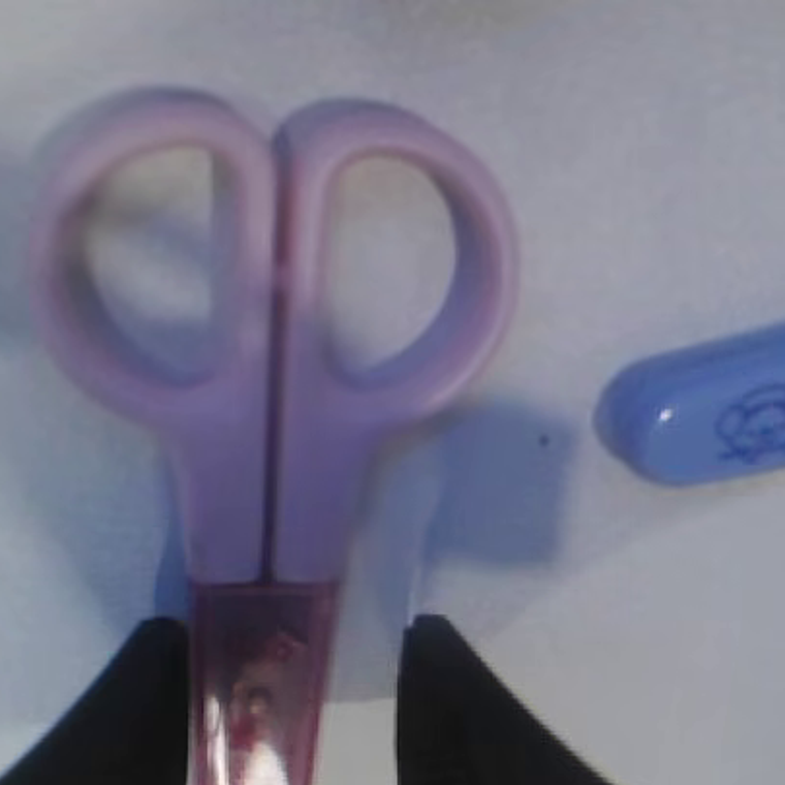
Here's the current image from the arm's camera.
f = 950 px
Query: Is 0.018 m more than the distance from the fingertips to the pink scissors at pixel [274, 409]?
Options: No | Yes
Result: No
